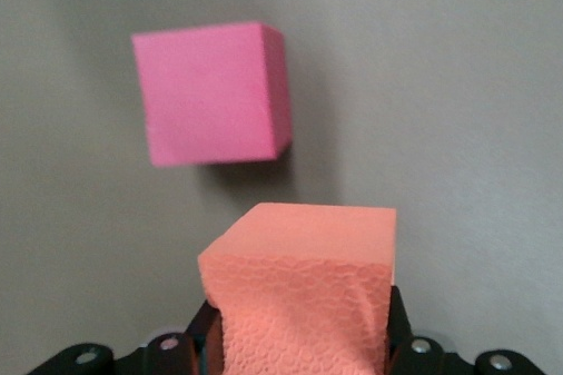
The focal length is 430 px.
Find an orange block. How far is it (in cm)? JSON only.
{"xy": [297, 277], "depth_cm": 12.9}
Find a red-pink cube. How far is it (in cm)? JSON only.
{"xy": [213, 80], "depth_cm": 19.0}
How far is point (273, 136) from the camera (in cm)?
19.6
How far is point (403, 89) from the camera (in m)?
0.246
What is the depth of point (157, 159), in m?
0.200
